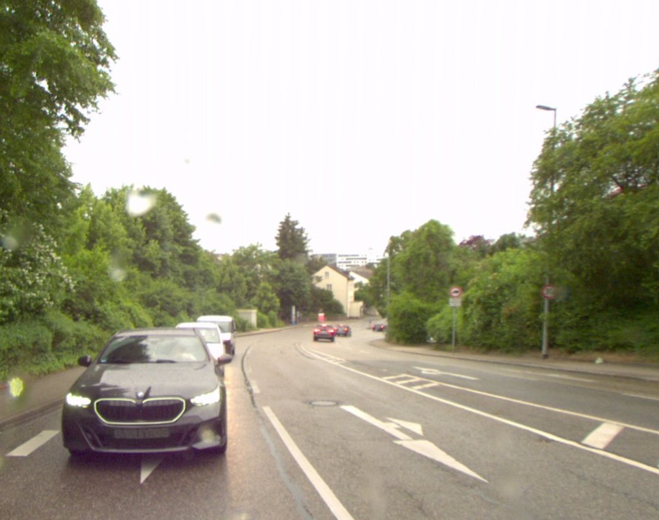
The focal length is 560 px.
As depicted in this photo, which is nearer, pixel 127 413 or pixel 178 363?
pixel 127 413

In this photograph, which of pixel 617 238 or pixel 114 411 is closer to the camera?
pixel 114 411

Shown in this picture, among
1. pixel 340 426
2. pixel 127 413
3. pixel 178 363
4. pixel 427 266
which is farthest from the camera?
pixel 427 266

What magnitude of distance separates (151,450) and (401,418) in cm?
554

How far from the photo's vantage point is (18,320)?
12916 mm

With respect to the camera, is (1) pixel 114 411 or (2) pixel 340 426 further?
(2) pixel 340 426

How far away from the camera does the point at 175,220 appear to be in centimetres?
6139

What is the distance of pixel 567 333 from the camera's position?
983 inches

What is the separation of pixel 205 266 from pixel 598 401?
5925 cm

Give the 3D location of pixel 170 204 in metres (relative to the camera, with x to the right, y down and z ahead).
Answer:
(-18.42, -6.26, 62.10)

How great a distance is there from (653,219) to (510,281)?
10.2m

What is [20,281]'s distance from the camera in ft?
41.8

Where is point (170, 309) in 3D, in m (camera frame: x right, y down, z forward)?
(-10.51, 3.13, 35.07)

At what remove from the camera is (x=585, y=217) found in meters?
21.2

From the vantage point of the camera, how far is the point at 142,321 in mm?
25609

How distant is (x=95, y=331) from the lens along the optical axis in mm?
18179

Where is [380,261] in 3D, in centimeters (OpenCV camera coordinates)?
(502, 48, 7391)

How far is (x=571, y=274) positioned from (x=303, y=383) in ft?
49.3

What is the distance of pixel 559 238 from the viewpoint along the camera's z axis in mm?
22085

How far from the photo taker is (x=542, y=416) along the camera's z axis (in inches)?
425

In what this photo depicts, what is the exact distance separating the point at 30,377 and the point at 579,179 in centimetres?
1865

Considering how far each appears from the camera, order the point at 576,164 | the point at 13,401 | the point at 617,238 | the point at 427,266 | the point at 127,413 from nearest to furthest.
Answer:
the point at 127,413, the point at 13,401, the point at 617,238, the point at 576,164, the point at 427,266

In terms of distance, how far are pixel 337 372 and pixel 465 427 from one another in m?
9.82
